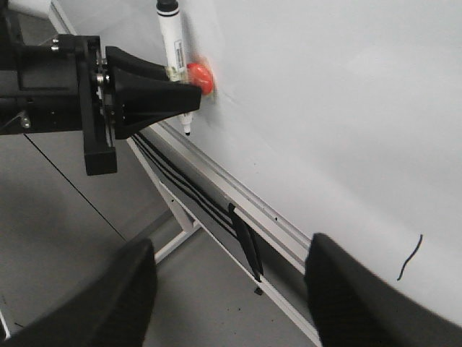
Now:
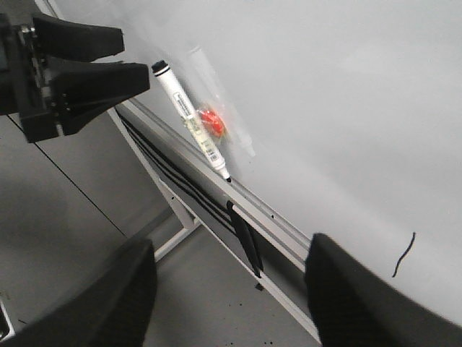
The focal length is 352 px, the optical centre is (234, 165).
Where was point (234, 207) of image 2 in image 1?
[235, 210]
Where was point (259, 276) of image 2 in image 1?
[259, 280]
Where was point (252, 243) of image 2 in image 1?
[252, 246]
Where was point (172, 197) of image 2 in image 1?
[172, 200]
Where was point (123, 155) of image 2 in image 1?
[124, 158]
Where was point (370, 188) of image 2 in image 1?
[377, 189]
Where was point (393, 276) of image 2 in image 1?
[399, 279]
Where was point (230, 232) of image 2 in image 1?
[231, 235]
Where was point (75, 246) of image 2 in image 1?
[73, 249]
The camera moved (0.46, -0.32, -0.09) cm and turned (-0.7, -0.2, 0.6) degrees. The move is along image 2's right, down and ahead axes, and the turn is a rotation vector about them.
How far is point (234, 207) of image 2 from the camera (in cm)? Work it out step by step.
Same point in image 1: (235, 210)
Lens distortion: small
Without the rotation = (235, 210) rotated by (0.7, 0.2, -0.6) degrees = (237, 206)
Shift in x = 237 - 234 = 3 px, too small to triangulate
Depth by eye ≈ 52.1 cm
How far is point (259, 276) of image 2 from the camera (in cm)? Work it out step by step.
Same point in image 1: (259, 280)
Lens distortion: small
Without the rotation = (259, 280) rotated by (0.7, 0.2, -0.6) degrees = (261, 275)
Shift in x = 261 - 259 = 2 px, too small to triangulate
Depth by eye ≈ 71.9 cm
